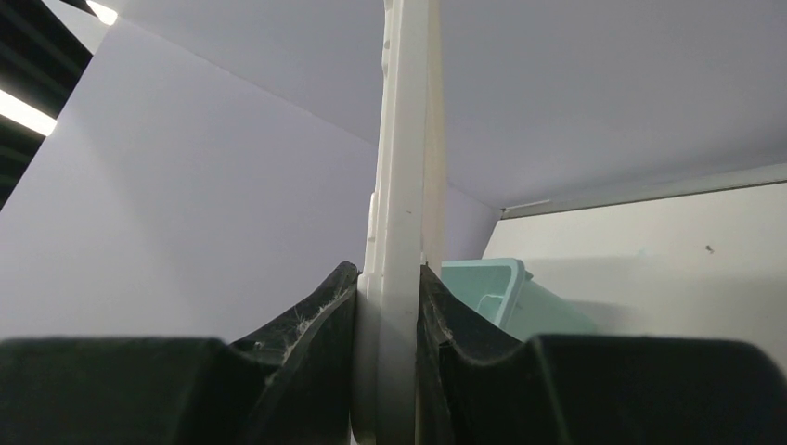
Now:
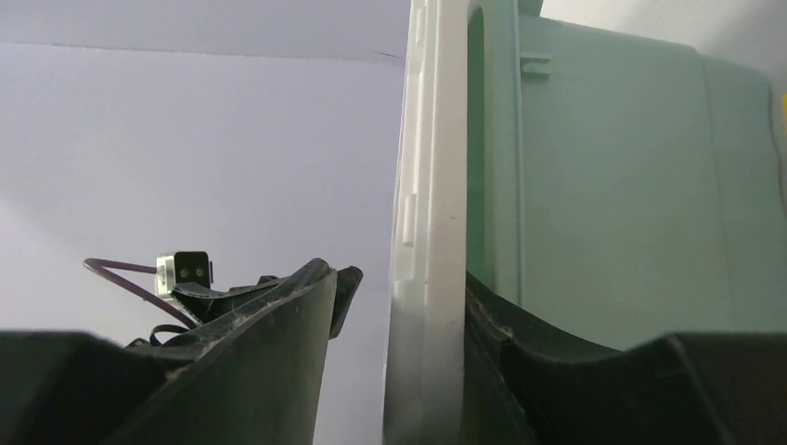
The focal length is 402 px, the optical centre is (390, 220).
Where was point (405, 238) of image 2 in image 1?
moved
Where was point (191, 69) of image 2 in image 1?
[292, 115]
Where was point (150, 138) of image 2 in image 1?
[238, 156]
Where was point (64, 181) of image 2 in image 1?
[156, 161]
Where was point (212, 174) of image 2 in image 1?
[275, 205]
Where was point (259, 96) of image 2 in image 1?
[335, 159]
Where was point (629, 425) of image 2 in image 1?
on the gripper
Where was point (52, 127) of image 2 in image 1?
[164, 114]
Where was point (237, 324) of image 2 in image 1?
on the gripper
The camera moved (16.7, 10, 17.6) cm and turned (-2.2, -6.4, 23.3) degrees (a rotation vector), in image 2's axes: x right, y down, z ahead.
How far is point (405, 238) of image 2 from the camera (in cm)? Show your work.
Same point in image 1: it moved, so can't triangulate
Estimated depth: about 10.4 cm
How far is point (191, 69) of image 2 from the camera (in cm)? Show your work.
Same point in image 1: (292, 115)
Lens distortion: small
With the camera's turn undone = (292, 115) rotated by (2.2, 6.4, -23.3) degrees = (301, 140)
Disparity in x = 301 - 191 = 110 px
Pixels from centre = 301 - 390 = -89 px
Depth = (focal length * move right - pixels from centre * move ahead) / disparity = (402 * 16.7 - (-89) * 17.6) / 110 = (6713.4 - (-1566.4)) / 110 = 8279.8 / 110 = 75.3 cm
